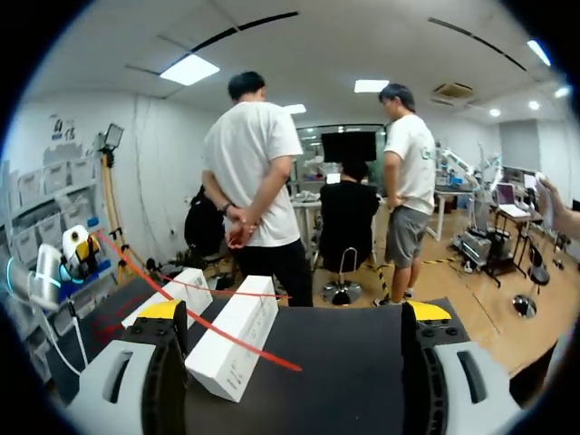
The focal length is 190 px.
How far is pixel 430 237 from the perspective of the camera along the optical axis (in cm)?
239.9

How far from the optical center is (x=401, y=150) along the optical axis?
2.771ft

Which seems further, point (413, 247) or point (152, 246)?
point (152, 246)

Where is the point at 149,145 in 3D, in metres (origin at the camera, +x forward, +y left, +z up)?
(2.029, 2.143, 1.116)

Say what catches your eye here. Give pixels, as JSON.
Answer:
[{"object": "tape", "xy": [272, 355]}]

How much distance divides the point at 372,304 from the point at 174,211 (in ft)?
9.814

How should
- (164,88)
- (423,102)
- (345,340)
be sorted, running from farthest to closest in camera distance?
1. (423,102)
2. (164,88)
3. (345,340)

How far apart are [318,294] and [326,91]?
3.428m

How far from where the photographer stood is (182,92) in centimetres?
218.1

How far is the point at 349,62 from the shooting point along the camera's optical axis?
1903mm

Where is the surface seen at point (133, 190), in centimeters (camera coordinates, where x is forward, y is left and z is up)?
(185.3, 216.1, 41.2)

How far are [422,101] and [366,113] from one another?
170.5 centimetres

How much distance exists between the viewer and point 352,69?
82.18 inches

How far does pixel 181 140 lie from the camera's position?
2.700 meters

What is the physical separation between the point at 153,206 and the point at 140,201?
0.247 meters

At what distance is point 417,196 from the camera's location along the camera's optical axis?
92.7 cm

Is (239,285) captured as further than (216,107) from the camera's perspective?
No

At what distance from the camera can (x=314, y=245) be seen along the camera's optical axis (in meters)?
2.631
